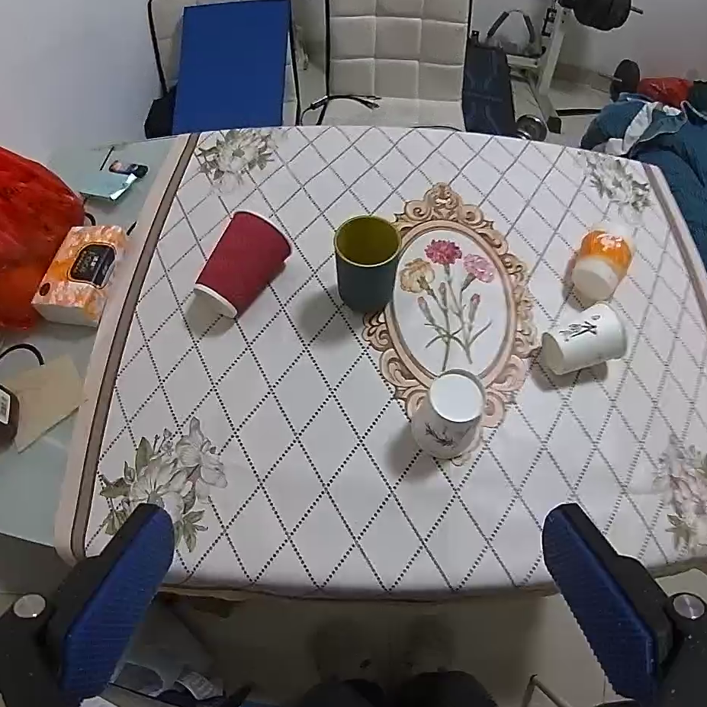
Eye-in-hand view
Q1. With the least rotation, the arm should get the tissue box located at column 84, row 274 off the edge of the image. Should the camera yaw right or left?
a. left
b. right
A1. b. right

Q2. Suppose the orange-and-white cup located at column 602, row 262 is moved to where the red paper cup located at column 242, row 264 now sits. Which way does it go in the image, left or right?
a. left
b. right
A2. a. left

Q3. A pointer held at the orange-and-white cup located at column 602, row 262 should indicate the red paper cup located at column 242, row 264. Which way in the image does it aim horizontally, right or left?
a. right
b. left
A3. b. left

